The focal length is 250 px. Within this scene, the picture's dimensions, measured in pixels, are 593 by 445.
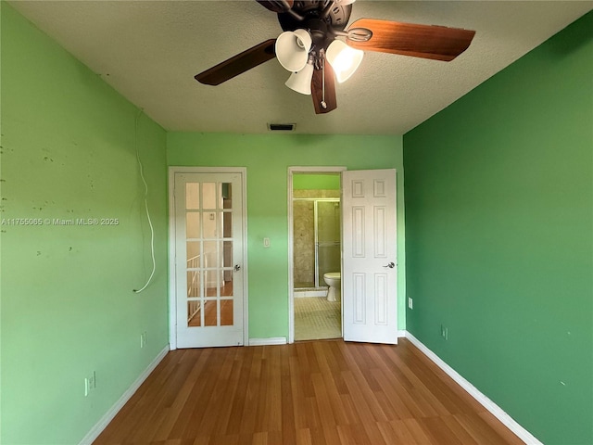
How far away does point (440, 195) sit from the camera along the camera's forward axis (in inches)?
95.0

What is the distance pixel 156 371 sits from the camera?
2.40 meters

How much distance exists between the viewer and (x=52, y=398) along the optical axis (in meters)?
1.37

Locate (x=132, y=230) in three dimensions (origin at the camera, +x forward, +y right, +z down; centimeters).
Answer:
(215, -140, 7)

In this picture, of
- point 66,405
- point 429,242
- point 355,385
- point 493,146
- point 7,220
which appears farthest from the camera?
point 429,242

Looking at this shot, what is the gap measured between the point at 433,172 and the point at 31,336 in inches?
125

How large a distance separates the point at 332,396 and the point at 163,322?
1.88m

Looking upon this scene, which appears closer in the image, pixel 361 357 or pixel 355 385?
pixel 355 385

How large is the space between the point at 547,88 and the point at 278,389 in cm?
279

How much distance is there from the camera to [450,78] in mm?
1819

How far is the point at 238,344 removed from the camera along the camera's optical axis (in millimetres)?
2850

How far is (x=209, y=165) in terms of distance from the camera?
2.86 metres

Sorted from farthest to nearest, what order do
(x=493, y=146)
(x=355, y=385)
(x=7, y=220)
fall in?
(x=355, y=385)
(x=493, y=146)
(x=7, y=220)

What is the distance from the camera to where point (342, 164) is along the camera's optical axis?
3.00m

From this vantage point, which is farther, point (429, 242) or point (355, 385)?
point (429, 242)

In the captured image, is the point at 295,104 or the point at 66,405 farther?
the point at 295,104

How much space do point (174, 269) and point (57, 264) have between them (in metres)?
1.43

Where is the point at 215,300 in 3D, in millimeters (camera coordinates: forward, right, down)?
(2859, -924, 892)

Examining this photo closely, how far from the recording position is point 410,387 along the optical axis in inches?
83.8

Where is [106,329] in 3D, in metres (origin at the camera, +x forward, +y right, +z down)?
(1.80, -1.36, 0.77)

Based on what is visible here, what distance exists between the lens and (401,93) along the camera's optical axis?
2018 mm

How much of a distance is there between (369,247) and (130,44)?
265 centimetres

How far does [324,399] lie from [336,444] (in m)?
0.41
